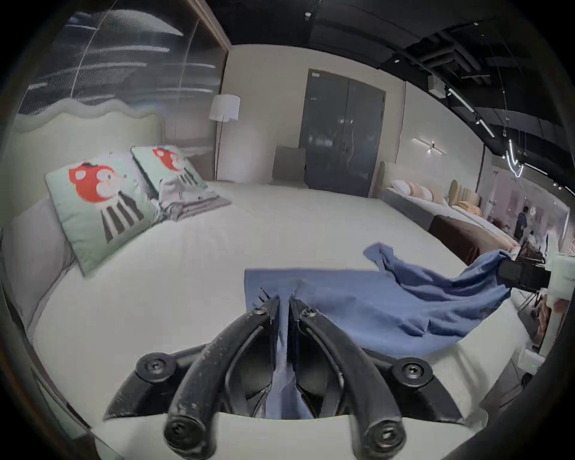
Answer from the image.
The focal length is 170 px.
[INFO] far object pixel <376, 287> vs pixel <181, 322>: pixel <376, 287>
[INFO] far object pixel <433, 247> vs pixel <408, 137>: pixel <408, 137>
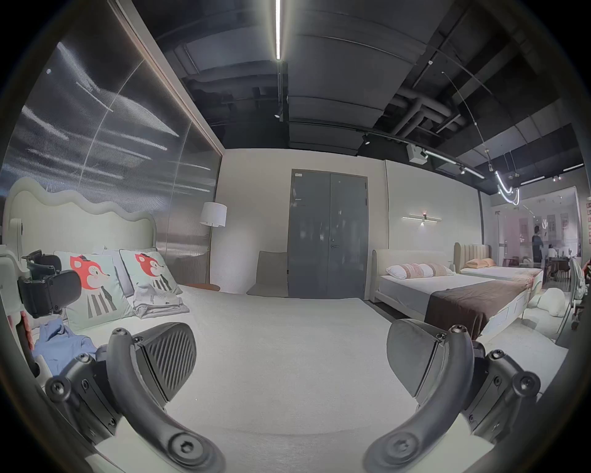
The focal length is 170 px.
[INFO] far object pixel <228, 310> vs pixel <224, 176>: pixel <224, 176>
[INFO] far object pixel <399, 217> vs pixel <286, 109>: pixel <399, 217>
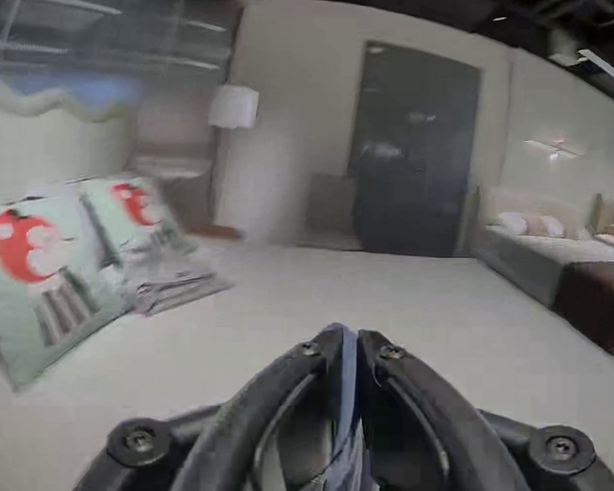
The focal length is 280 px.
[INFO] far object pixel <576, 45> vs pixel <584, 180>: pixel <584, 180>
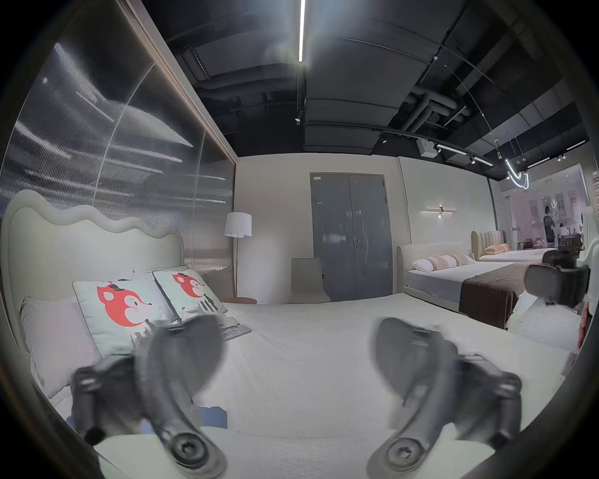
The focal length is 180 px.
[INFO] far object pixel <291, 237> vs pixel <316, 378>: pixel <291, 237>
